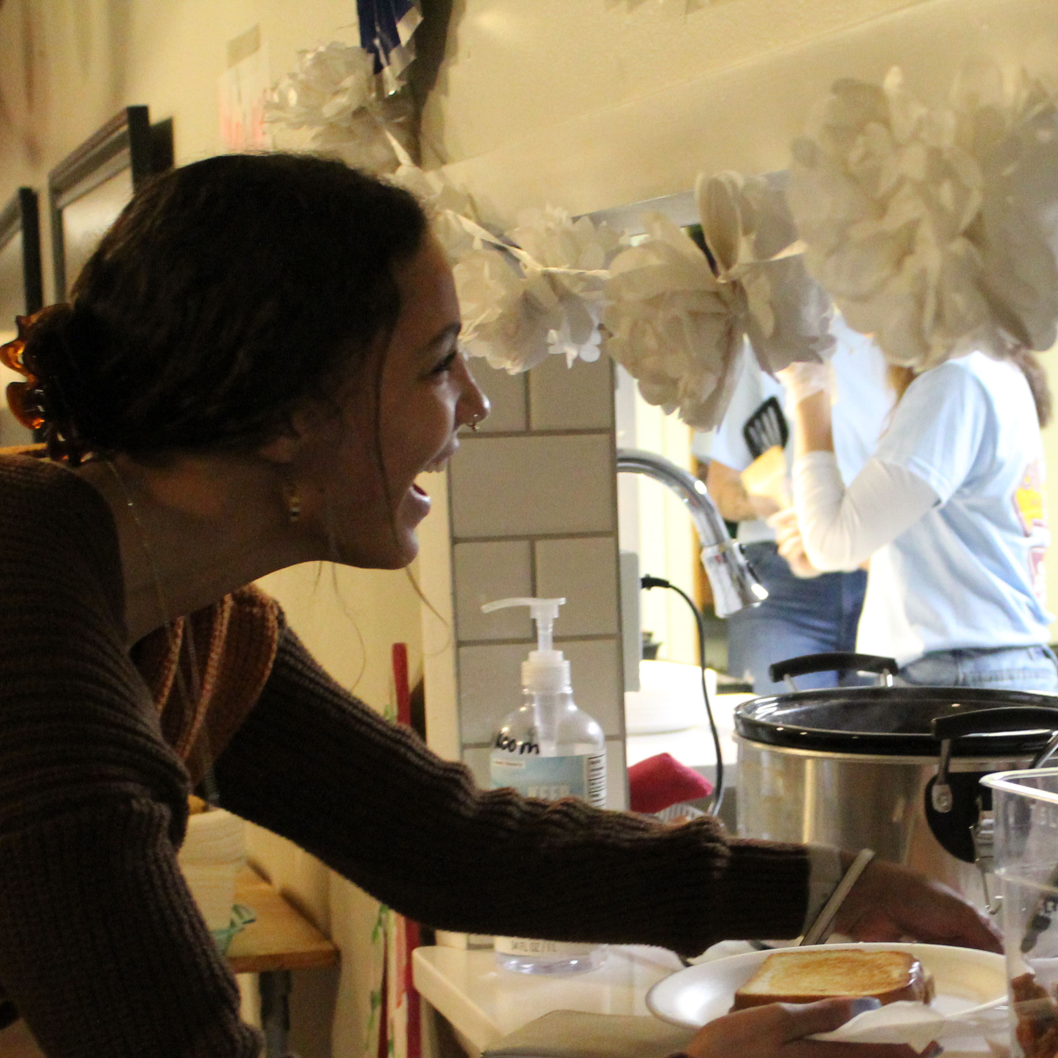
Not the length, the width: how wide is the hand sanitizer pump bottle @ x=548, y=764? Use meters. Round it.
0.1
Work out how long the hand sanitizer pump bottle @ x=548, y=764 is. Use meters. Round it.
0.3
